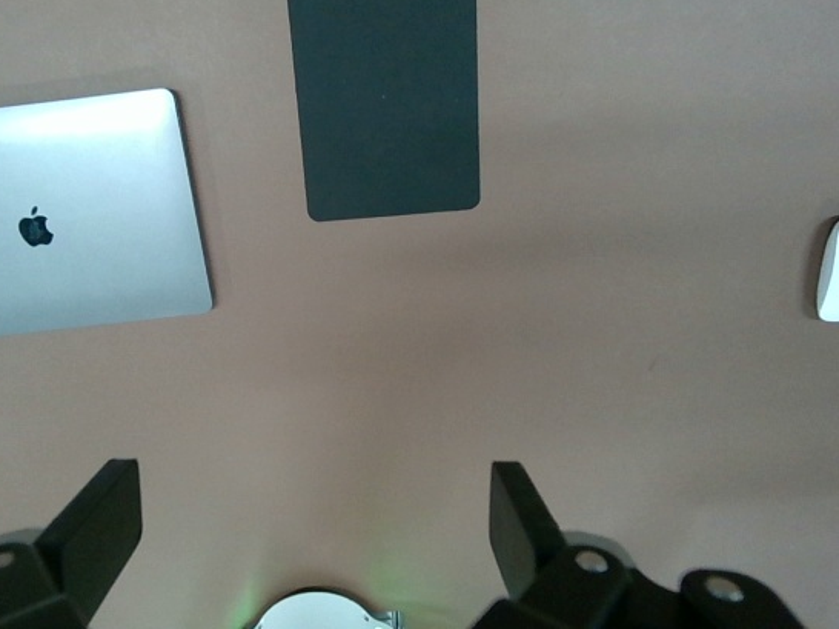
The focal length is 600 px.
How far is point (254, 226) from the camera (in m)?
0.57
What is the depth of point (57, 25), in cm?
51.4
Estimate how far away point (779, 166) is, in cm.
57.4
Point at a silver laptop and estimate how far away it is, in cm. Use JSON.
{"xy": [37, 217], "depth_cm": 55.2}
